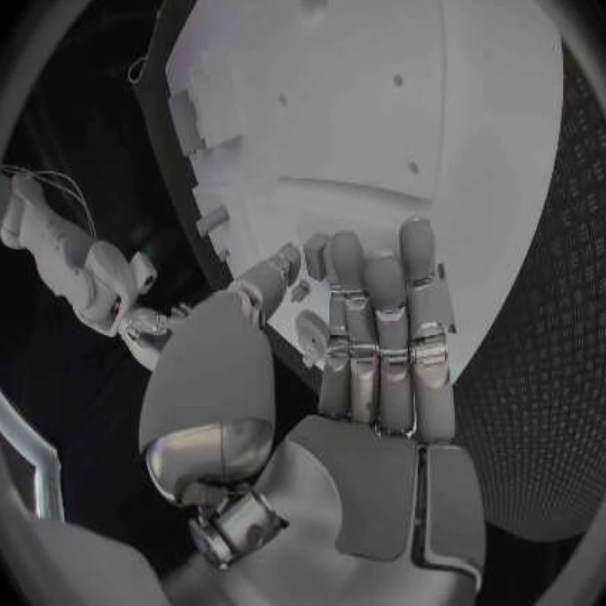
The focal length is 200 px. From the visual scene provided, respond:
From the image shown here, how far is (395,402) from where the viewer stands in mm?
79

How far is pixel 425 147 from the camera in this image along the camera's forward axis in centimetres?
6.1

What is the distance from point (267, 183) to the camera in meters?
0.153

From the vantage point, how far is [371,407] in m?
0.088

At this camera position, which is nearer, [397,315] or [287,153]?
[397,315]

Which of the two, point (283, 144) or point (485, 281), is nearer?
point (485, 281)

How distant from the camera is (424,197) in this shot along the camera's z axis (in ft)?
0.232

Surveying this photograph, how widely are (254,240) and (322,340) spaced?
0.120 m

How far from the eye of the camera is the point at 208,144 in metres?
0.150

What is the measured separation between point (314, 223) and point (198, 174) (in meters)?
0.233

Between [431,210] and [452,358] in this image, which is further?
[452,358]

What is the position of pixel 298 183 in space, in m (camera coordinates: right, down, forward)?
(-0.004, -0.070, 0.131)

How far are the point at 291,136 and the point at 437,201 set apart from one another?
90mm

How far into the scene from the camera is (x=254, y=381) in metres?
0.059

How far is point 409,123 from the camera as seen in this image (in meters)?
0.060

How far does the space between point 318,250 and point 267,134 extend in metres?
0.084

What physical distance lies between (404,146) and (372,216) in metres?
0.039

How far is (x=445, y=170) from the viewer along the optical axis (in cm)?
6.5

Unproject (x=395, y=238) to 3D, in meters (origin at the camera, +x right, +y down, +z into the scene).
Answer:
(0.050, -0.028, 0.096)

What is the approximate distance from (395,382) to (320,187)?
10.5cm

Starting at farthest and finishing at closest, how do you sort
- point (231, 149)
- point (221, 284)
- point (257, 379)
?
point (221, 284)
point (231, 149)
point (257, 379)

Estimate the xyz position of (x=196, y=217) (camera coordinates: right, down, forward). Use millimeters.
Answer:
(-240, -153, 382)

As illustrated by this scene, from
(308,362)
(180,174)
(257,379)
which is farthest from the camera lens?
(180,174)
